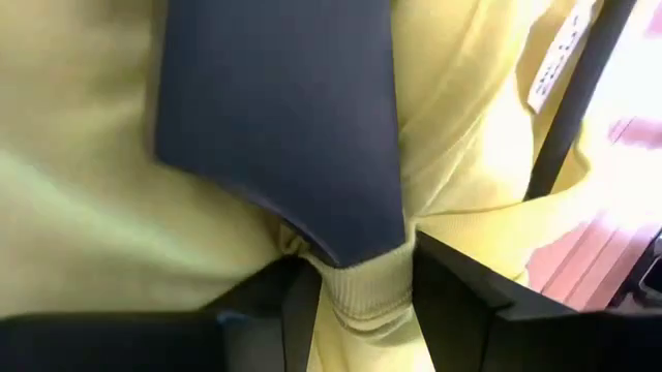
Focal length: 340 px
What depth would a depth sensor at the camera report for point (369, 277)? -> approx. 87mm
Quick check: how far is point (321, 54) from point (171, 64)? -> approx. 30mm
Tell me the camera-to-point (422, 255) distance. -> approx. 88mm
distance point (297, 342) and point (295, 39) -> approx. 64mm
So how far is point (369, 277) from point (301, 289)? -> approx. 21mm
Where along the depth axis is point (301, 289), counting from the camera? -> approx. 75mm
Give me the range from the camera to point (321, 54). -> approx. 71mm
